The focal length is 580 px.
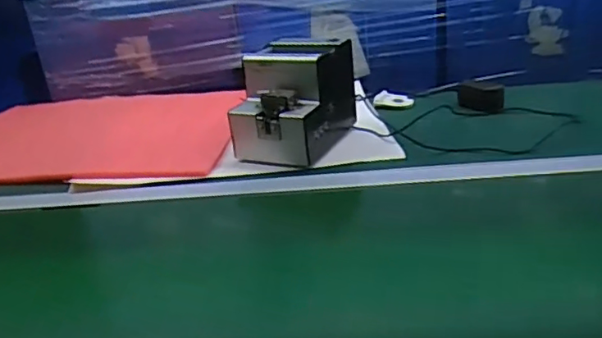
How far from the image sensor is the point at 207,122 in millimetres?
1307

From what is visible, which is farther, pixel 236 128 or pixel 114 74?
pixel 114 74

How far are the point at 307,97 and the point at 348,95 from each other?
11.9 centimetres

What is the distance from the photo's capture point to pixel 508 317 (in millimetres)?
1340

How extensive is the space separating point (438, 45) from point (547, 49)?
8.82 inches

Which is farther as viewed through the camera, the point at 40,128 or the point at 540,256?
the point at 540,256

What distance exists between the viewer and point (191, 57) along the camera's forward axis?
1189 mm

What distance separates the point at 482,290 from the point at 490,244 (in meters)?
0.111

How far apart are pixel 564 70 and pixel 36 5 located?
3.516 feet

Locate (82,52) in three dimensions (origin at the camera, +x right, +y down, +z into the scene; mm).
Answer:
(-472, -253, 1243)

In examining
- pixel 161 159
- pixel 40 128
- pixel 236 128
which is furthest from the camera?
pixel 161 159

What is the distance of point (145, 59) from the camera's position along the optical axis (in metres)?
1.189

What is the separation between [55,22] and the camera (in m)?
1.165

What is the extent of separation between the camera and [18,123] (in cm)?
112.4

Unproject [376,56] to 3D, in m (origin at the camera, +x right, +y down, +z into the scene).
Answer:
(0.155, -0.233, 1.187)

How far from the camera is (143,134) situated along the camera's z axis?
4.148ft

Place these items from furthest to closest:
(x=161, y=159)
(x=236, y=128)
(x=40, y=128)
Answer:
(x=161, y=159) → (x=40, y=128) → (x=236, y=128)

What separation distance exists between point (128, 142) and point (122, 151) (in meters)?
0.023

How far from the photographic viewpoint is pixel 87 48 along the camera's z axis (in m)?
1.244

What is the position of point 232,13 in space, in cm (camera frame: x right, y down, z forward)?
(-13.6, -30.9, 114.5)

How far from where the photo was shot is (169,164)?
1.284m

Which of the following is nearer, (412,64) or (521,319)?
(412,64)

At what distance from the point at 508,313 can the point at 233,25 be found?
2.945ft
